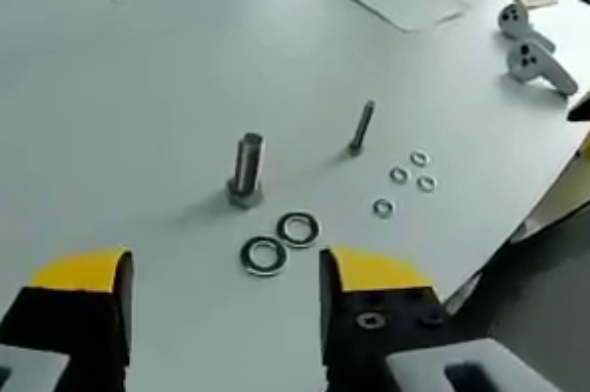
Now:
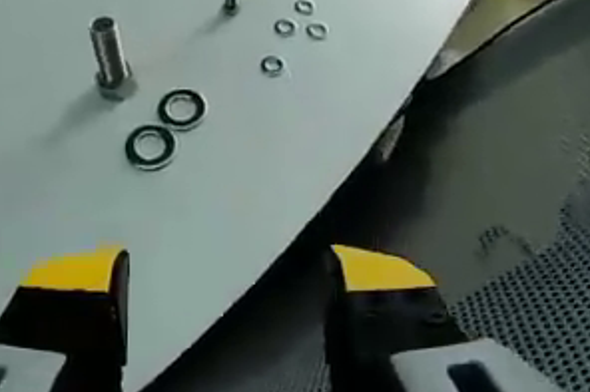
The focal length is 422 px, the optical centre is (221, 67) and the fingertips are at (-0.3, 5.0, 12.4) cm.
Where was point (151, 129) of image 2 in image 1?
[267, 241]
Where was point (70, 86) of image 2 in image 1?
[197, 184]
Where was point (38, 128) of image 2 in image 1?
[158, 212]
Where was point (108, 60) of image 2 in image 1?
[245, 171]
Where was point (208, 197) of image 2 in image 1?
[306, 312]
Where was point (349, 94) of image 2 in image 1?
[443, 246]
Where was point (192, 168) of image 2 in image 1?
[297, 283]
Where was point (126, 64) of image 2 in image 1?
[259, 179]
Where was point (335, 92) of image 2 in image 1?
[432, 242]
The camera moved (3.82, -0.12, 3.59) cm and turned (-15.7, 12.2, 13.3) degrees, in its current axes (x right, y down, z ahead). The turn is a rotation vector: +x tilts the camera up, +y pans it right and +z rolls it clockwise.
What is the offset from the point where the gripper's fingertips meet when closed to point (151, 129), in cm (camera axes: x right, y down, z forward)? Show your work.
In image 1: (267, 241)
Lens distortion: too large to triangulate
Depth by eye ≈ 30.3 cm
Right of the camera = (x − centre x) × depth ÷ focal length = (151 − 221) × 30.3 ÷ 422 = -5.0 cm
Down from the camera = (y − centre y) × depth ÷ focal length = (129 − 67) × 30.3 ÷ 422 = 4.5 cm
Offset = (right, down, depth) − fingertips = (-5.0, 4.5, 30.3) − (-0.3, 5.0, 12.4) = (-4.7, -0.5, 17.9) cm
Is that point where the fingertips would close? no
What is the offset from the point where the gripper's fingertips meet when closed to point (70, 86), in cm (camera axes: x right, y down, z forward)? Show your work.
In image 1: (197, 184)
Lens distortion: too large to triangulate
Depth by eye ≈ 32.7 cm
Right of the camera ≈ -12.2 cm
Down from the camera ≈ 1.5 cm
Offset = (right, down, depth) − fingertips = (-12.2, 1.5, 32.7) − (-0.3, 5.0, 12.4) = (-11.9, -3.5, 20.3) cm
Is that point where the fingertips would close? no
